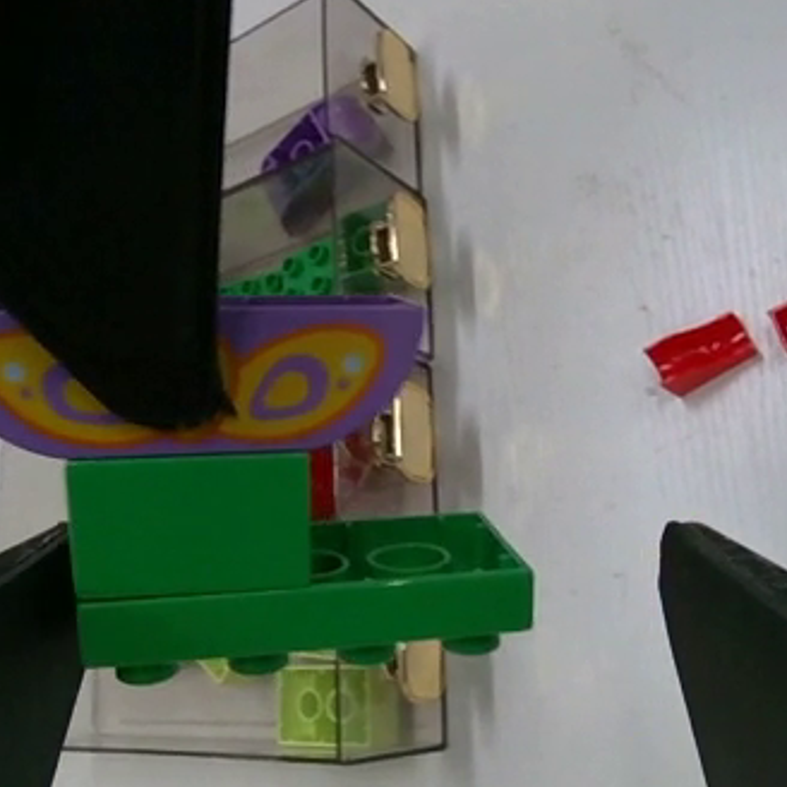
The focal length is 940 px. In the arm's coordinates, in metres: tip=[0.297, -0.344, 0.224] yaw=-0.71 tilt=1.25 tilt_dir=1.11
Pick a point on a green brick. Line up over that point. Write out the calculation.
Green brick: at (214, 524)
Going straight down, the gripper lands at: (373, 545)
Offset right in the image: about 0.000 m
Offset up in the image: about -0.001 m
Image right, in the arm's axes = (cos(yaw), sin(yaw)) = (cos(-0.71), sin(-0.71)) = (0.758, -0.652)
Image up, in the arm's axes = (-sin(yaw), cos(yaw)) = (0.652, 0.758)
Move = offset right * image right + offset up * image up = 0.000 * (0.758, -0.652) + (-0.001) * (0.652, 0.758) = (-0.001, -0.001) m
New position = tip + move = (0.297, -0.344) + (-0.001, -0.001) = (0.296, -0.345) m
Distance to move = sqrt((-0.001)^2 + (-0.001)^2) = 0.001 m
Lined up before the move (within 0.02 m)? 0.001 < 0.02, so yes
